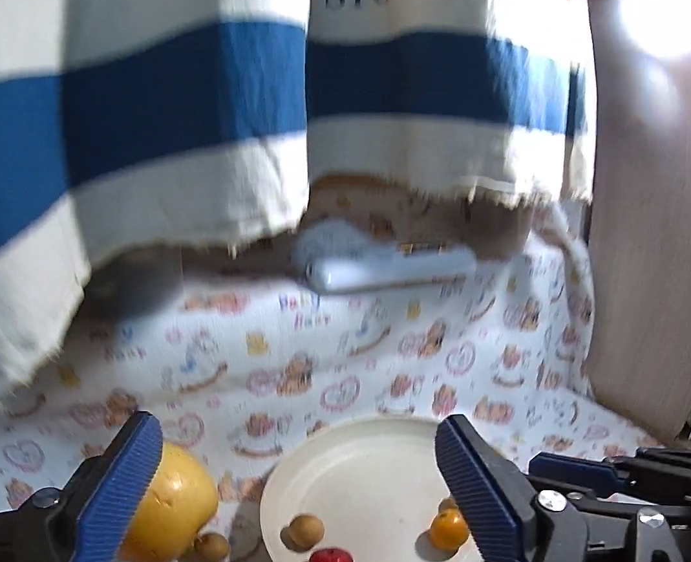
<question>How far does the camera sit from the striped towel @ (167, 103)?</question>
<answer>Somewhere near 16.5 cm.</answer>
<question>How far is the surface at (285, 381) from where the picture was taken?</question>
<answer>Close to 29.0 cm.</answer>
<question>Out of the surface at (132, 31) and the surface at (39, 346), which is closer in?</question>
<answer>That's the surface at (39, 346).</answer>
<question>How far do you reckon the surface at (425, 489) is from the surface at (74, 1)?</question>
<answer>The distance is about 39.4 cm.</answer>
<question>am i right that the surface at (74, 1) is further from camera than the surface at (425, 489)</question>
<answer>no</answer>
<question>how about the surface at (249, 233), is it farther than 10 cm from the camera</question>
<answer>yes</answer>
